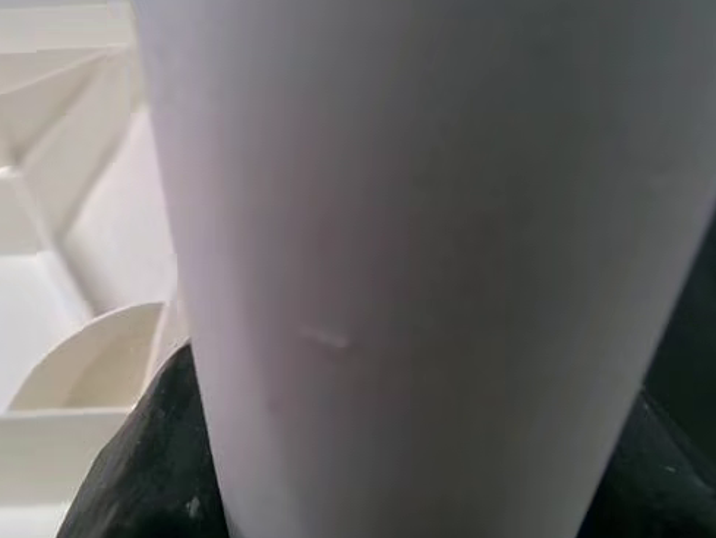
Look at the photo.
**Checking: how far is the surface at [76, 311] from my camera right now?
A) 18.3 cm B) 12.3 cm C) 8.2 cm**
A)

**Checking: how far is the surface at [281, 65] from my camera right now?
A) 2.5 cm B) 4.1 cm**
B)

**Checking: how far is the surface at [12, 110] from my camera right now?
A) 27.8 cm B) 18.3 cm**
A)

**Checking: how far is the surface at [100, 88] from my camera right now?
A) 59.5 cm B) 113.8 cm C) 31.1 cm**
C)

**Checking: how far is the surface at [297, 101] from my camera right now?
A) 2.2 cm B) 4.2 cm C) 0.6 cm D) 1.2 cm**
B)

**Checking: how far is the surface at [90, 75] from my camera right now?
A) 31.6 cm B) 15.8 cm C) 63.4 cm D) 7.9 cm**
A)

